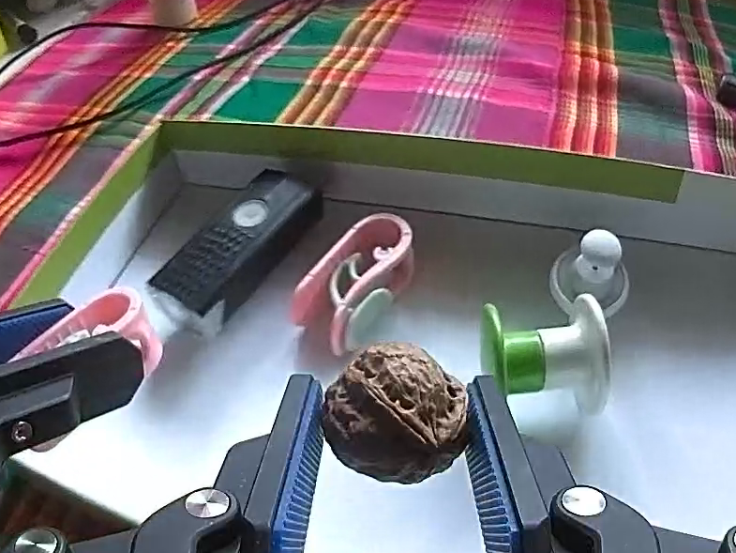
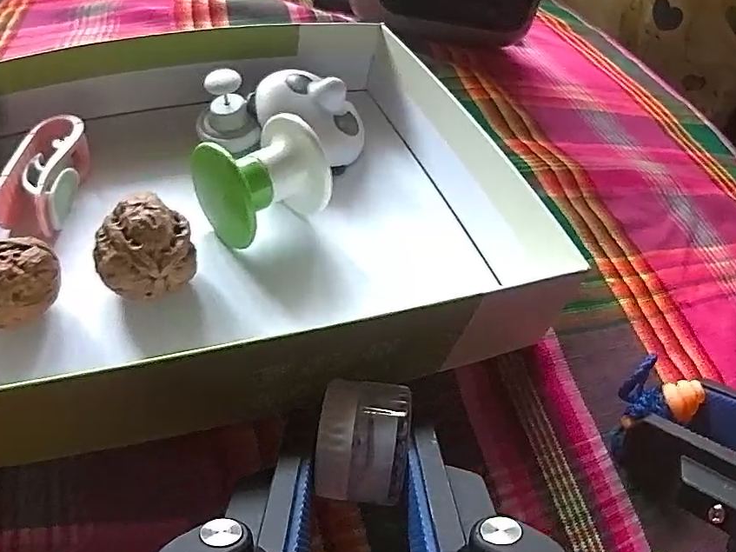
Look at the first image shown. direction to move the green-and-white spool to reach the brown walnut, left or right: left
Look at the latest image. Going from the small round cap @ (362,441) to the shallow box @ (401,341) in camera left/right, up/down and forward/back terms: 9 millimeters right, 19 millimeters up and 13 millimeters forward.
